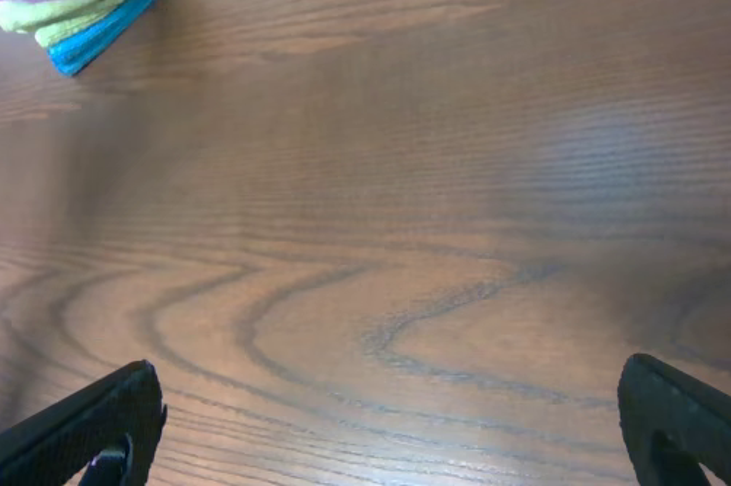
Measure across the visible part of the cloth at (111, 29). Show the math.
Physical span ≈ 12.0 cm
Edge pixels: (55, 64), (150, 5)
Apparent span = sqrt((150 - 55)^2 + (64 - 5)^2) = 112 px
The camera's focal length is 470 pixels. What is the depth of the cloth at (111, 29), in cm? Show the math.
Depth = focal length * physical span / apparent span = 470 * 12.0 / 112 = 50.4 cm
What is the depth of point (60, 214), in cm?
44.6
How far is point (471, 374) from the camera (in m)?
0.238
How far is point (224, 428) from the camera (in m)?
0.287
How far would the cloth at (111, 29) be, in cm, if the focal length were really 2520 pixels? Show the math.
Depth = focal length * physical span / apparent span = 2520 * 12.0 / 112 = 270.0 cm
